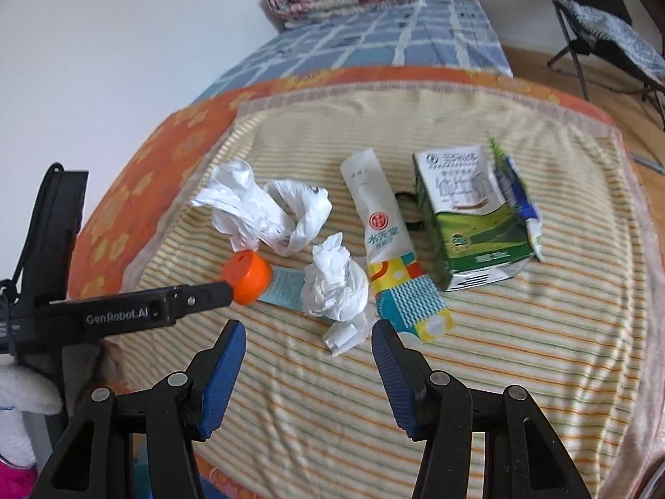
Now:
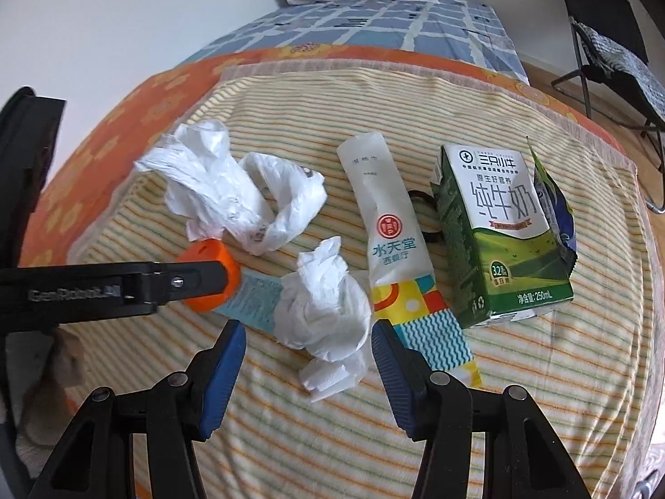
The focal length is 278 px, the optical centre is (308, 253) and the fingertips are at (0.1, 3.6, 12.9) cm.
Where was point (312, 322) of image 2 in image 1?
[327, 294]
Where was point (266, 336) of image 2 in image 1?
[295, 313]
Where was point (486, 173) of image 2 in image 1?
[450, 169]
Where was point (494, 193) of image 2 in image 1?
[457, 183]
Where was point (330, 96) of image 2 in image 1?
[331, 121]
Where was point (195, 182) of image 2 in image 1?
[235, 209]
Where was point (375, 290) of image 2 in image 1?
[370, 266]
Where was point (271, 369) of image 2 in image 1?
[301, 336]
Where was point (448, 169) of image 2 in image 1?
[417, 171]
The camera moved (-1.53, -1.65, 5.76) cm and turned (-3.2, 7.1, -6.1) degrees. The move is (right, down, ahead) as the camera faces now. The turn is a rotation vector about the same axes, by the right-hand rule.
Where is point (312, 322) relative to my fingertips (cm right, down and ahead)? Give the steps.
In image 1: (327, 294)
Lens distortion: small
Without the rotation = (327, 294) rotated by (3.2, -7.1, 6.1) degrees = (289, 278)
Parallax in y = 278 - 322 = -44 px
Pixels from centre = 278 - 253 = 25 px
Depth = (focal length × move down - pixels from centre × move ahead) / parallax = (278 × (-1.65) - 25 × 5.76) / (-44) = (-458.7 - 144) / (-44) = -602.7 / (-44) = 13.7 cm
Right of the camera = (x - centre x) × depth / focal length = (312 - 308) × 13.7 / 278 = 0.2 cm
Down from the camera = (y - centre y) × depth / focal length = (322 - 253) × 13.7 / 278 = 3.4 cm
From the fingertips = (right, down, depth) - fingertips = (0.2, 3.4, 13.7) - (0.1, 3.6, 12.9) = (0.1, -0.2, 0.8) cm
Is that point where the fingertips would close? maybe
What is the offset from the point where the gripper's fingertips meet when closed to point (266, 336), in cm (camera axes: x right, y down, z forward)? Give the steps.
In image 1: (295, 313)
Lens distortion: small
Without the rotation = (295, 313) rotated by (3.2, -7.1, 6.1) degrees = (255, 294)
Parallax in y = 294 - 336 = -42 px
Pixels from centre = 294 - 253 = 41 px
Depth = (focal length × move down - pixels from centre × move ahead) / parallax = (278 × (-1.65) - 41 × 5.76) / (-42) = (-458.7 - 236.16) / (-42) = -694.86 / (-42) = 16.5 cm
Right of the camera ≈ -2.7 cm
Down from the camera ≈ 5.1 cm
From the fingertips = (right, down, depth) - fingertips = (-2.7, 5.1, 16.5) - (0.1, 3.6, 12.9) = (-2.8, 1.5, 3.6) cm
Is that point where the fingertips would close? no
